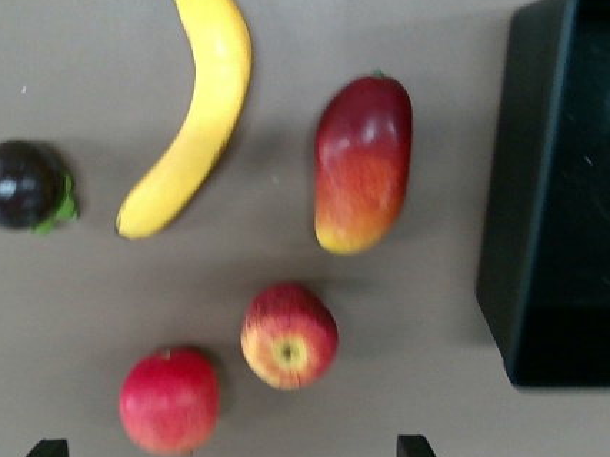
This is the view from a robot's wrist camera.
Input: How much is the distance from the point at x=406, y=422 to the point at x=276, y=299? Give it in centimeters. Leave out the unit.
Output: 18.1
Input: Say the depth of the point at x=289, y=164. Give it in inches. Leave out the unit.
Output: 15.8
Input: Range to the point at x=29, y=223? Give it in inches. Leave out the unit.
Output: 14.5
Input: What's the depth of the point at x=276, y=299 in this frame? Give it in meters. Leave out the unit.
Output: 0.397
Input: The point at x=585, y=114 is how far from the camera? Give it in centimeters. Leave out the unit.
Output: 39.9
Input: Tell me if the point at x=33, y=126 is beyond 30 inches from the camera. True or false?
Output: False.
